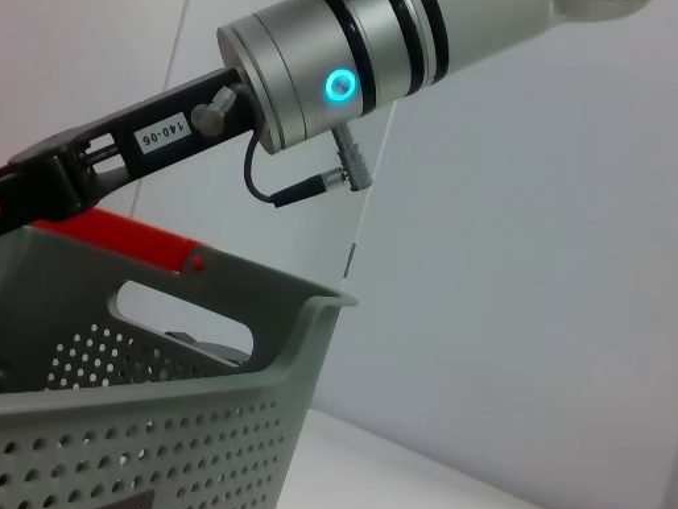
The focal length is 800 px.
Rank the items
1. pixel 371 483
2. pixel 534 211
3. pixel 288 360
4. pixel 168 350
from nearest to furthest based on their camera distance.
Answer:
pixel 288 360, pixel 168 350, pixel 371 483, pixel 534 211

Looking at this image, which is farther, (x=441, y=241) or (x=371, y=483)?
(x=441, y=241)

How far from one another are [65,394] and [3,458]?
0.081 feet

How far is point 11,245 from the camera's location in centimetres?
51.0

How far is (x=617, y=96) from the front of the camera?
861 millimetres

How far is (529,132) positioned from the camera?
89.2 centimetres

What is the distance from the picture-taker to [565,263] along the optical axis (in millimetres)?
873

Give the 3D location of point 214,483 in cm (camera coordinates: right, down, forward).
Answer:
(-5.3, 9.8, 34.2)

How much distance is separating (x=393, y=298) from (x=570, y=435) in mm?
240

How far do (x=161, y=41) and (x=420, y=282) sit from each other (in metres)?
0.443

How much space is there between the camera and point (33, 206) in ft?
1.067

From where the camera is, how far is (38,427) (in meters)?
0.241

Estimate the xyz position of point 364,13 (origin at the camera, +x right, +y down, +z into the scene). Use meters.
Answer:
(0.010, -0.096, 0.322)

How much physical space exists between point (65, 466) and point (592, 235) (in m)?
0.709

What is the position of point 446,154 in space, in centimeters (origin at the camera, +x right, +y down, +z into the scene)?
(12.3, -11.4, 92.4)

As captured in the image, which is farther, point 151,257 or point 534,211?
point 534,211

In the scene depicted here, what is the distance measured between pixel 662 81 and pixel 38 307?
25.81 inches

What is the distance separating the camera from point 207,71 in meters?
0.655

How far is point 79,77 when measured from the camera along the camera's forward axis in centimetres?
54.5

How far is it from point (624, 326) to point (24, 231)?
1.988ft

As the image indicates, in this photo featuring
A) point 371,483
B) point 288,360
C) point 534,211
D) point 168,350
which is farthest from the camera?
point 534,211

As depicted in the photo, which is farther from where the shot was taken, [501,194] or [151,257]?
[501,194]

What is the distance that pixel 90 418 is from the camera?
10.17 inches
